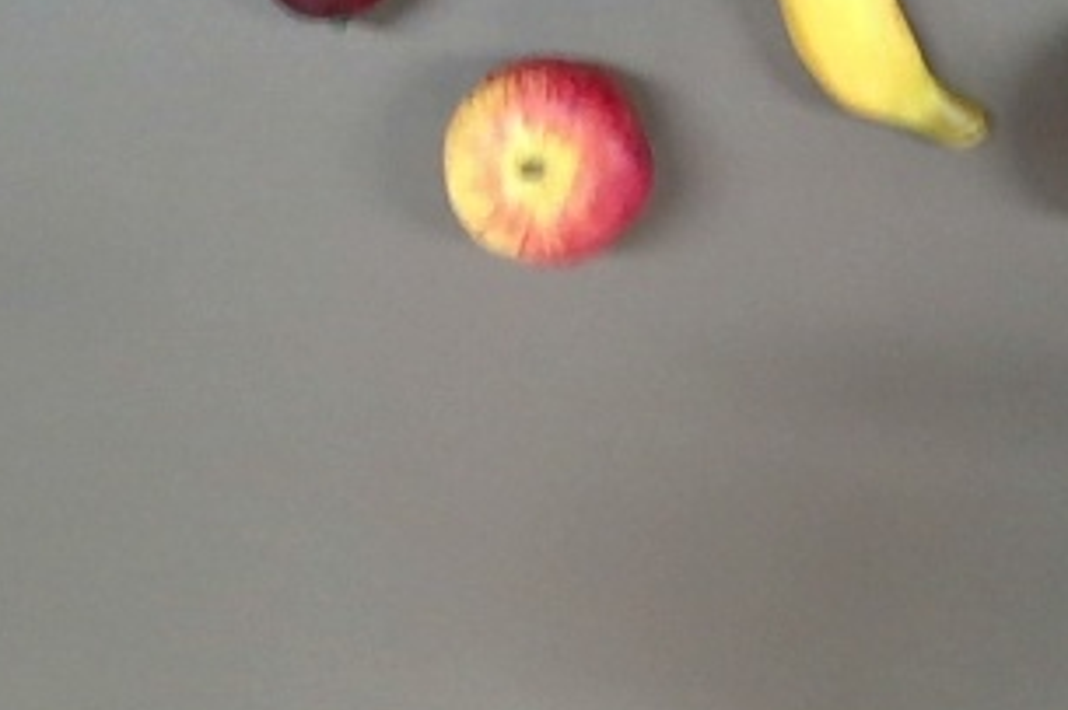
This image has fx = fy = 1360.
Question: Set the gripper width for the apple at <551, 162>: how wide is it?
[1] 7 centimeters
[2] 12 centimeters
Answer: 1

Question: From the camera, how far is the apple at <551, 162>?
[1] 13 centimeters
[2] 45 centimeters
[3] 25 centimeters
Answer: 2

